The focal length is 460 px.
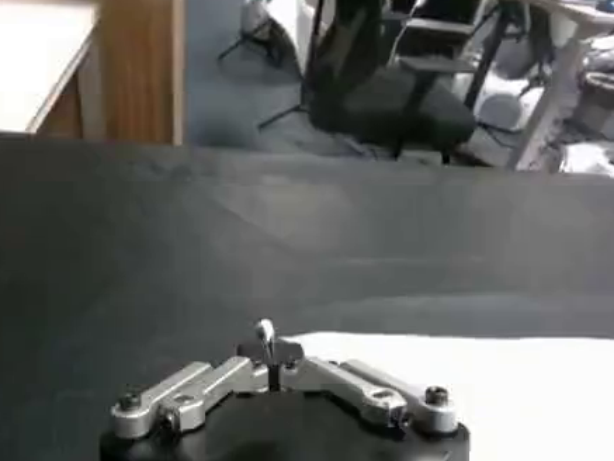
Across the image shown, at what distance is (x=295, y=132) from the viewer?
2443mm

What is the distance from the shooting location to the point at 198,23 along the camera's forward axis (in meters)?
3.82

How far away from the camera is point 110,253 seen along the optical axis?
10.41 inches

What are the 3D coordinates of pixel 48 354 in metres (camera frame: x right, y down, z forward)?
(-0.122, 0.059, 0.203)

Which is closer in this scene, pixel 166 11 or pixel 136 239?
pixel 136 239

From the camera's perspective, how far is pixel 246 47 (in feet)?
11.47

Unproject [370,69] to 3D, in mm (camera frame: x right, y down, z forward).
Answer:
(183, -480, 1426)

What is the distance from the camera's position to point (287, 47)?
3246 mm

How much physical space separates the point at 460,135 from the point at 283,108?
1.31m

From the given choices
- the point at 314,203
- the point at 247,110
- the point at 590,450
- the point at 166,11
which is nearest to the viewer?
the point at 590,450

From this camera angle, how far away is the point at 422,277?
0.992 feet

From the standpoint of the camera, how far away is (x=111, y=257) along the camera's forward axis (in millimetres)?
262

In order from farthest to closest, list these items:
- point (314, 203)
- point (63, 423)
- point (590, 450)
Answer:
point (314, 203), point (590, 450), point (63, 423)

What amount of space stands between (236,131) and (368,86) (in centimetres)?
104.1

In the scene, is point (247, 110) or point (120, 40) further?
point (247, 110)

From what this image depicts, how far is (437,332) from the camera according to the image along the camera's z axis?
0.27m

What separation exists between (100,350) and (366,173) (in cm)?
25.9

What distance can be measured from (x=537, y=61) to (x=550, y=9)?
4.593 feet

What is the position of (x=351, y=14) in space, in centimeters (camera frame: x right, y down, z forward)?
(13.2, -65.9, 145.3)

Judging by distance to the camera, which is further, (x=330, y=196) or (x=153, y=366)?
(x=330, y=196)

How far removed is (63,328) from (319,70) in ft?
5.11

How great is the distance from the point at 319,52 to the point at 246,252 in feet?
5.08

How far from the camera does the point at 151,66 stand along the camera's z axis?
822 millimetres
